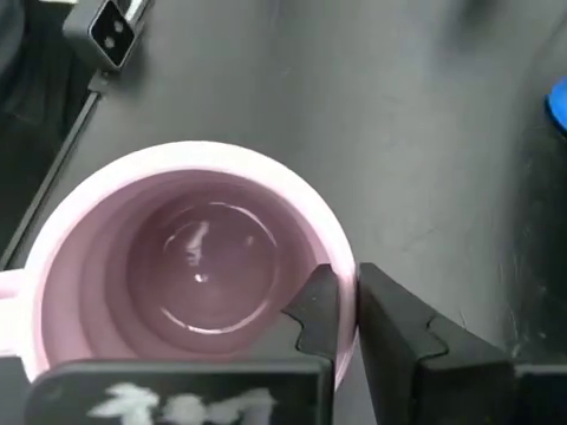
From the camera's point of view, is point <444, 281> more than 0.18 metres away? Yes.
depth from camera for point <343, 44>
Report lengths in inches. Approximately 14.1 inches.
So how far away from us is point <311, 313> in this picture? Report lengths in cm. Approximately 7.3 centimetres.
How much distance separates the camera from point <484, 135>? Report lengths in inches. Approximately 12.2 inches.
